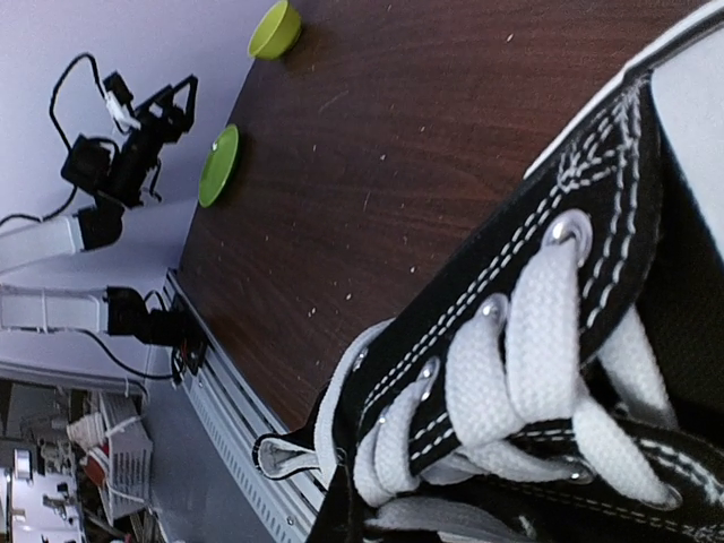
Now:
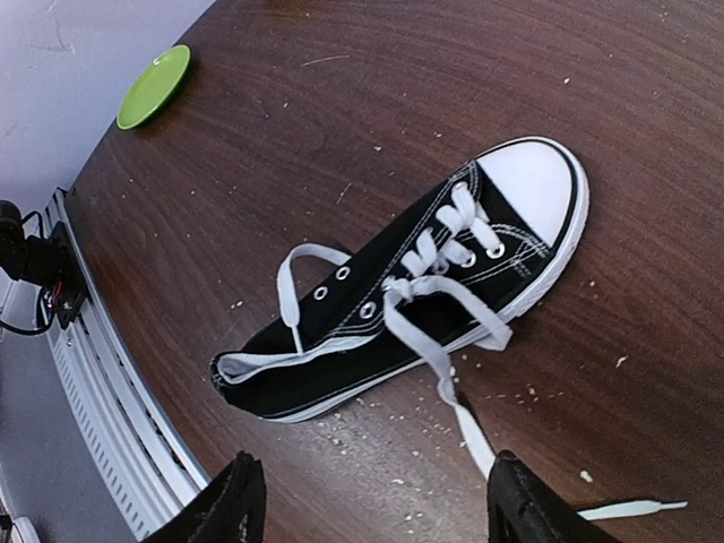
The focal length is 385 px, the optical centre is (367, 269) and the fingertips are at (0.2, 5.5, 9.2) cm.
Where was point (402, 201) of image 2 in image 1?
[407, 192]
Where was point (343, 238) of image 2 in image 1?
[373, 236]
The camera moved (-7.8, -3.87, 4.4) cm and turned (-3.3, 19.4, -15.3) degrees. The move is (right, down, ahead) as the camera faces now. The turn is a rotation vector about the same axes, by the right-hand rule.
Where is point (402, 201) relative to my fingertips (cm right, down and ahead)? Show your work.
In image 1: (407, 192)
Lens distortion: small
With the camera's turn undone = (407, 192) rotated by (3.3, -19.4, 15.3) degrees = (299, 163)
Disparity in x = 299 − 402 = -103 px
Pixels from centre = 299 − 367 = -68 px
Depth = (focal length × move right − pixels from centre × move ahead) ÷ disparity = (385 × (-7.8) − (-68) × 4.4) ÷ (-103) = (-3003 − (-299.2)) ÷ (-103) = -2703.8 ÷ (-103) = 26.3 cm
Right of the camera = (x − centre x) × depth ÷ focal length = (402 − 367) × 26.3 ÷ 385 = 2.4 cm
Down from the camera = (y − centre y) × depth ÷ focal length = (201 − 269) × 26.3 ÷ 385 = -4.6 cm
Offset = (right, down, depth) − fingertips = (2.4, -4.6, 26.3) − (0.2, 5.5, 9.2) = (2.2, -10.1, 17.1) cm
Between the fingers? no
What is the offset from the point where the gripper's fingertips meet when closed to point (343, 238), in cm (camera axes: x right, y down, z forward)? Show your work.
In image 1: (373, 236)
Lens distortion: small
With the camera's turn undone = (373, 236) rotated by (3.3, -19.4, 15.3) degrees = (252, 196)
Disparity in x = 252 − 343 = -91 px
Pixels from centre = 252 − 367 = -115 px
Depth = (focal length × move right − pixels from centre × move ahead) ÷ disparity = (385 × (-7.8) − (-115) × 4.4) ÷ (-91) = (-3003 − (-506)) ÷ (-91) = -2497 ÷ (-91) = 27.4 cm
Right of the camera = (x − centre x) × depth ÷ focal length = (343 − 367) × 27.4 ÷ 385 = -1.7 cm
Down from the camera = (y − centre y) × depth ÷ focal length = (238 − 269) × 27.4 ÷ 385 = -2.2 cm
Offset = (right, down, depth) − fingertips = (-1.7, -2.2, 27.4) − (0.2, 5.5, 9.2) = (-1.9, -7.7, 18.2) cm
Between the fingers? no
